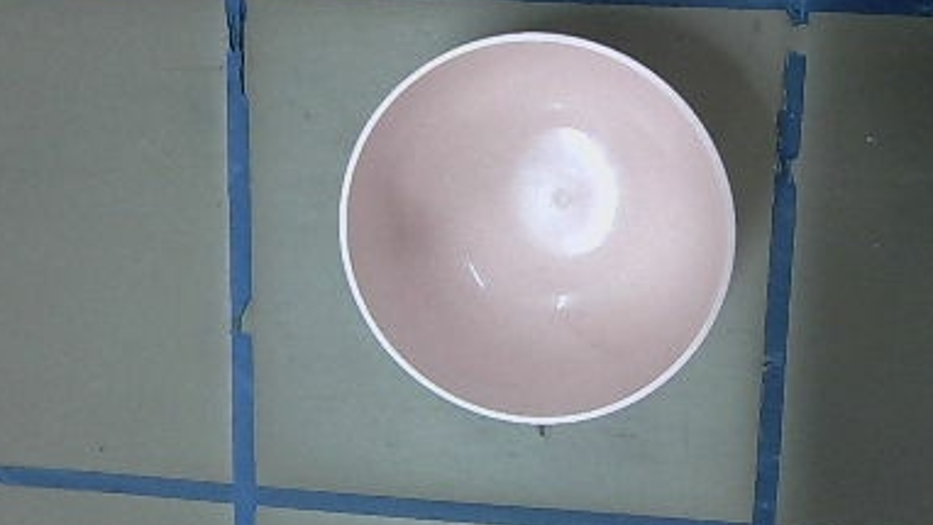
- the pink bowl near column 538, row 211, width
In cm, please.
- 14.9 centimetres
- Depth estimate for the pink bowl near column 538, row 211, please. In cm, please.
- 48.1 centimetres
